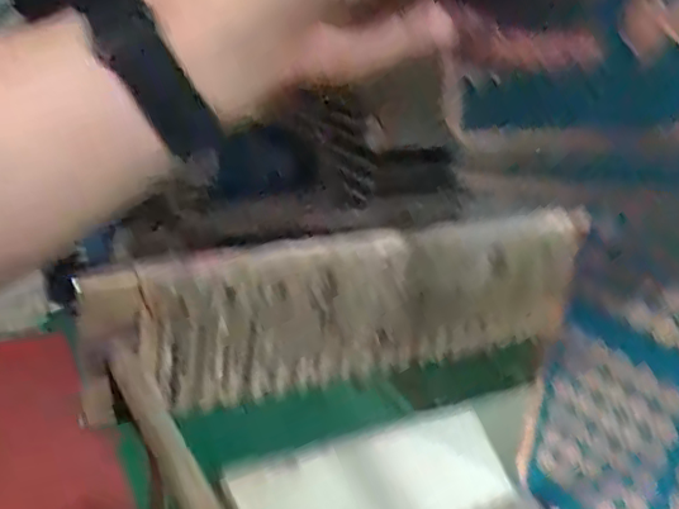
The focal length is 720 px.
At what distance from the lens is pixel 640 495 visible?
1.493ft

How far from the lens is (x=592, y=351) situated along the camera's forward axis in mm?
472

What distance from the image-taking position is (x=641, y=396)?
0.45 meters

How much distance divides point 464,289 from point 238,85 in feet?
0.62

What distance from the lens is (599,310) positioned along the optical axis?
459mm

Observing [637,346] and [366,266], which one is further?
[637,346]

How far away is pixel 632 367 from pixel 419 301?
147 millimetres

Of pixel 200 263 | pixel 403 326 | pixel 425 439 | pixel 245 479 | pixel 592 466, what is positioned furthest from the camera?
pixel 425 439

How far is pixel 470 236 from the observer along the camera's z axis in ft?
1.41

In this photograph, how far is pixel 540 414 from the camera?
1.714 ft

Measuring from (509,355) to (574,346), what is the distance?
0.591 ft

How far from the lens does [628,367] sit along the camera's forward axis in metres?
0.45

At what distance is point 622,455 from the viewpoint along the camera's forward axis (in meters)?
0.47

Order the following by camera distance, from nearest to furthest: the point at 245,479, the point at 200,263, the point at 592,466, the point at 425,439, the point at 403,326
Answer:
1. the point at 200,263
2. the point at 403,326
3. the point at 592,466
4. the point at 245,479
5. the point at 425,439

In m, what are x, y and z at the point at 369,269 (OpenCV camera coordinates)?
(0.016, 0.008, 0.391)

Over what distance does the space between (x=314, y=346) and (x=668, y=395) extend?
21.8 centimetres

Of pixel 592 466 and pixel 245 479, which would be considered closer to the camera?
pixel 592 466

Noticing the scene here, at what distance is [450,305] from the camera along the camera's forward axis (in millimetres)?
436

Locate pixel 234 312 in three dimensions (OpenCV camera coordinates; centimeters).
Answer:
(-5.2, 2.9, 35.8)

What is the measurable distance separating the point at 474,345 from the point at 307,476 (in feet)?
0.61

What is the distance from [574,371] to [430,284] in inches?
5.68

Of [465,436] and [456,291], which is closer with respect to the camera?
[456,291]

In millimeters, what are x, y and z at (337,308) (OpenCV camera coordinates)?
(-1, 29, 391)
